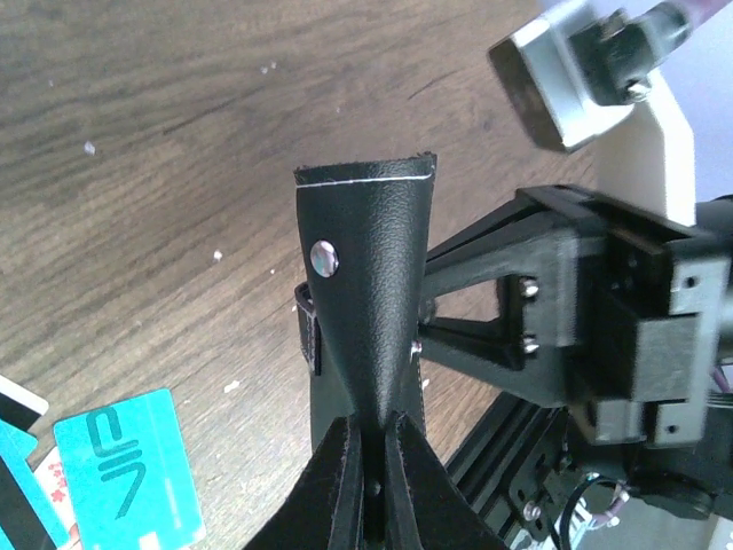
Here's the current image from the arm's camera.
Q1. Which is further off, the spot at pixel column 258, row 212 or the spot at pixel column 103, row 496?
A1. the spot at pixel column 258, row 212

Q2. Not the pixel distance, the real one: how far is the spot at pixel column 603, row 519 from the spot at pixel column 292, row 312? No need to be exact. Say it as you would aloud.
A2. thirty-eight centimetres

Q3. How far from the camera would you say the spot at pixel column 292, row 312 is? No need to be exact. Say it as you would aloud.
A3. twenty-nine centimetres

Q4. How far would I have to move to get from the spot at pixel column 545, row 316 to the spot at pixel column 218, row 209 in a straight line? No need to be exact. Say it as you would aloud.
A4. twenty centimetres

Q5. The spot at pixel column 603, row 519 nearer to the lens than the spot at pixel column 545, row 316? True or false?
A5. false

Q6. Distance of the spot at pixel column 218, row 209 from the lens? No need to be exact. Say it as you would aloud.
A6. twenty-seven centimetres

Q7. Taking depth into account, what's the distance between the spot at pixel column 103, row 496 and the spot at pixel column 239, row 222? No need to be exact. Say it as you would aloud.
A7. sixteen centimetres

